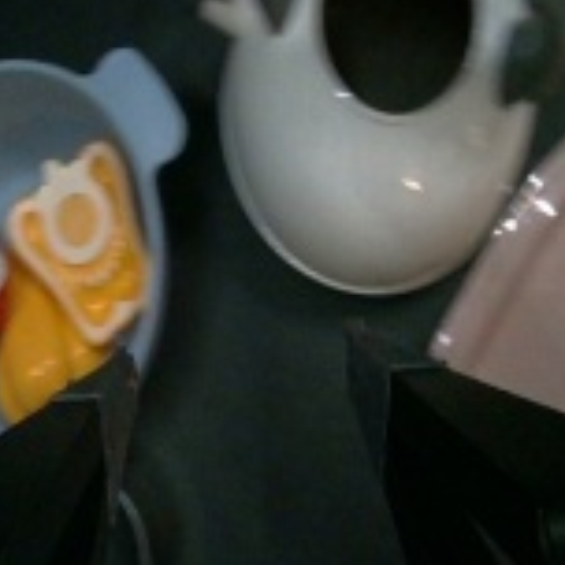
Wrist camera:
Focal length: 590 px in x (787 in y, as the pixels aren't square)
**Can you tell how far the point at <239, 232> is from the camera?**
0.245 metres

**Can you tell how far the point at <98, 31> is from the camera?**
0.254 metres

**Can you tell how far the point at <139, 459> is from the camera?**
0.235 metres

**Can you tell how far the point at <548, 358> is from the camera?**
0.237 metres

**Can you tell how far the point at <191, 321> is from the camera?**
0.241 metres

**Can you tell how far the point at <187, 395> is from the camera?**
0.238 metres

